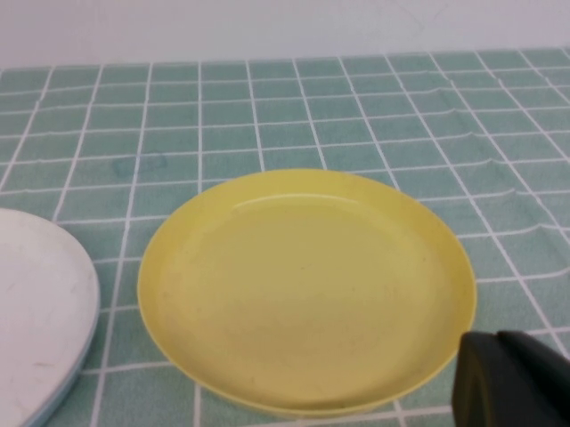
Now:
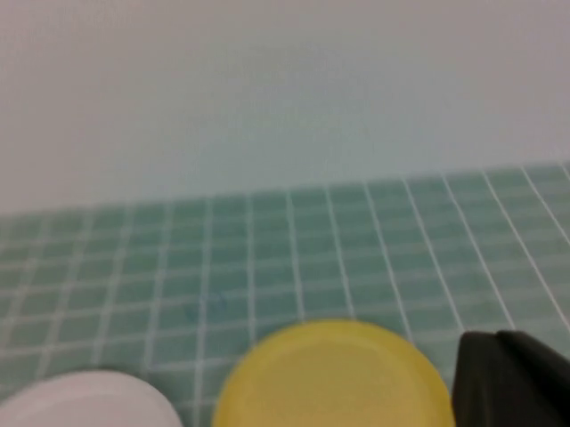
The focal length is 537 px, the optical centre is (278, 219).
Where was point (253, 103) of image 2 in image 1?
out of view
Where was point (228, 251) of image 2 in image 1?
[174, 113]
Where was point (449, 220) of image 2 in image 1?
[440, 92]
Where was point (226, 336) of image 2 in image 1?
[165, 192]
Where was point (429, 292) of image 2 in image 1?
[420, 155]
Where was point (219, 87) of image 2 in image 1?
out of view
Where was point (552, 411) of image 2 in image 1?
on the gripper
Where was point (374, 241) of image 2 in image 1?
[353, 109]
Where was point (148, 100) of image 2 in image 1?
out of view
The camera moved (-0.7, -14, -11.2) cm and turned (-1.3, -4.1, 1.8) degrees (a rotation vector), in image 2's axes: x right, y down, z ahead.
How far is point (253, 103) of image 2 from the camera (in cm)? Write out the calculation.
Same point in image 1: out of view, so can't triangulate
Depth by eye ≈ 56.8 cm
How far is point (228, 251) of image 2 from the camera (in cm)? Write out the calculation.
Same point in image 1: (174, 113)
Lens distortion: small
Corrected for the turn = (174, 113) rotated by (1.3, 4.1, -1.8) degrees = (210, 104)
Parallax in y = 104 − 251 = -147 px
Pixels from centre = 104 − 219 = -115 px
Depth = (focal length × move down − pixels from centre × move ahead) / parallax = (537 × (-14) − (-115) × (-11.2)) / (-147) = (-7518 − 1288) / (-147) = -8806 / (-147) = 59.9 cm
